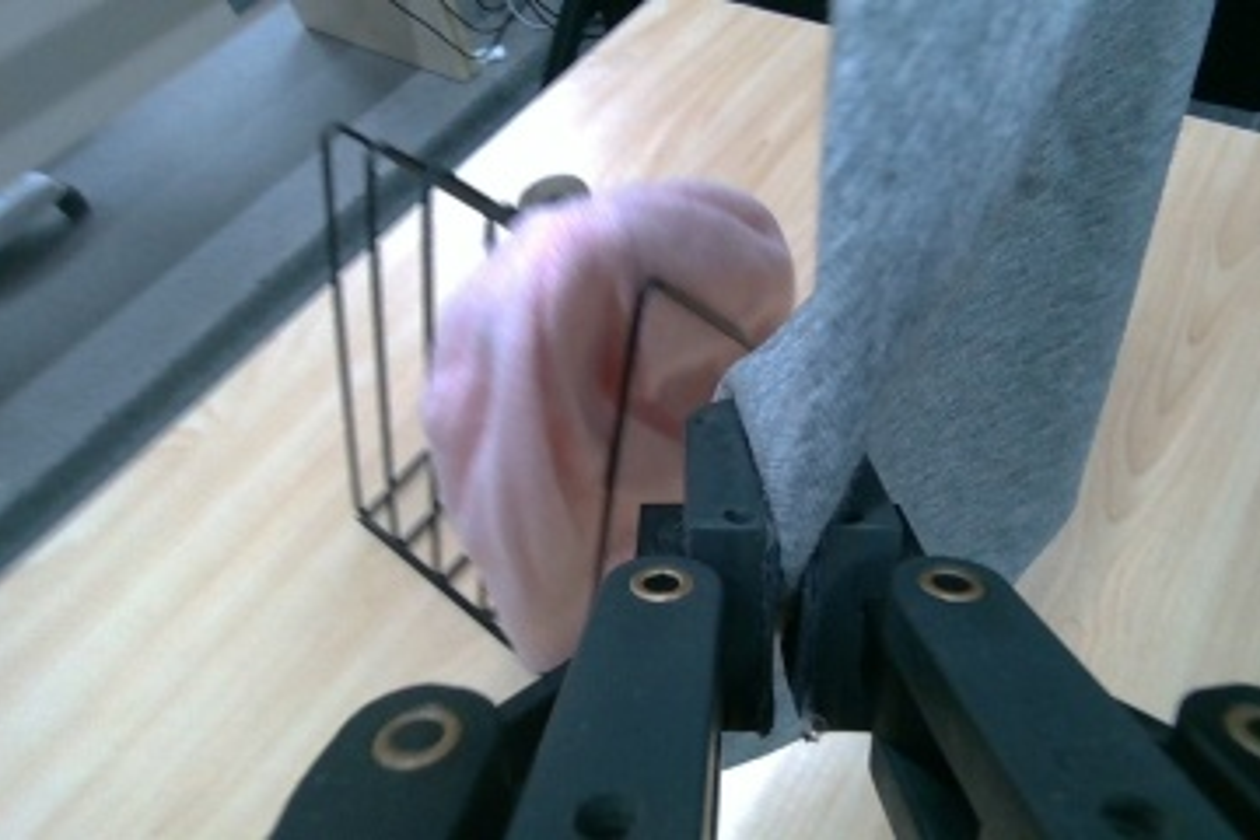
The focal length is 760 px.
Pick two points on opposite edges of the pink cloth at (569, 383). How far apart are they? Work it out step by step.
Real span ~ 14.0 cm
Opposite edges: (470, 554), (687, 183)
Apparent span = sqrt((687 - 470)**2 + (554 - 183)**2) = 430 px
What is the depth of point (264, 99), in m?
1.669
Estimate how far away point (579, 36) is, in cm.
140.7
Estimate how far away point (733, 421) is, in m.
0.109
